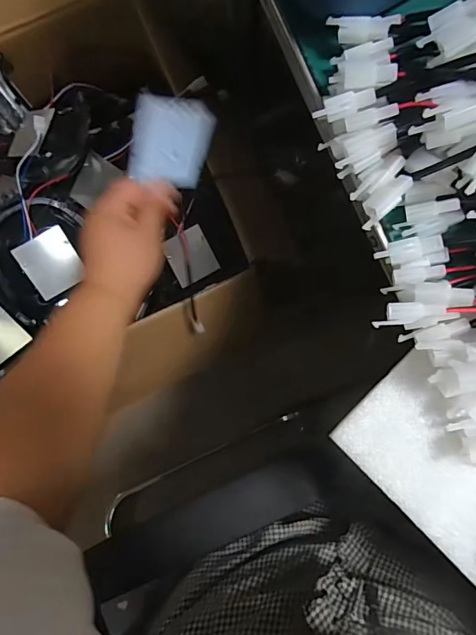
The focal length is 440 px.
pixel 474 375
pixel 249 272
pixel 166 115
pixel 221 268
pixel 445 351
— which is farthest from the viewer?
pixel 221 268

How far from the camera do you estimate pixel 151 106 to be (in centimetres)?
34.8

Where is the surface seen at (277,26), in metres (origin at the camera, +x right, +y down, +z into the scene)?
(0.028, -0.205, 0.310)

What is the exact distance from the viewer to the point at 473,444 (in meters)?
0.239

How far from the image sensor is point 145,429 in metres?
1.001

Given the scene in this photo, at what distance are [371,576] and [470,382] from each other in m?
0.227

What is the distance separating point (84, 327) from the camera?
35.6 cm

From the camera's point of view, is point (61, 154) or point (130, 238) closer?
point (130, 238)

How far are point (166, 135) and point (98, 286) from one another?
0.140 metres

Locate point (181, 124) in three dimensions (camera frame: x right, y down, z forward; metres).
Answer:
(-0.048, -0.163, 0.372)

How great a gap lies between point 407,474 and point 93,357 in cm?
24.2

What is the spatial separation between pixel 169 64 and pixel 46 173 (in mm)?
224

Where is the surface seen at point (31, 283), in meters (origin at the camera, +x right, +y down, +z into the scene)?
(-0.249, -0.041, 0.531)

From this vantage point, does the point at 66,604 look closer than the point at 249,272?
Yes

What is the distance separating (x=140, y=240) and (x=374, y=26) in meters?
0.236

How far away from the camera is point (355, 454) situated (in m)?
0.255

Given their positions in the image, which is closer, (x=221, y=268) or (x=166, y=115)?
(x=166, y=115)

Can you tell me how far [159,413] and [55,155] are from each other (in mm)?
616

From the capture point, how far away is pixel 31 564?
228 millimetres

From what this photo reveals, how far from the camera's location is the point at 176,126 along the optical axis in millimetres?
371

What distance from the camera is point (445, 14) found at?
0.794 feet

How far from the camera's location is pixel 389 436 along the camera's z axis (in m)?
0.255

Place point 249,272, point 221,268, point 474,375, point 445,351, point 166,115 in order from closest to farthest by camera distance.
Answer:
point 474,375
point 445,351
point 166,115
point 249,272
point 221,268
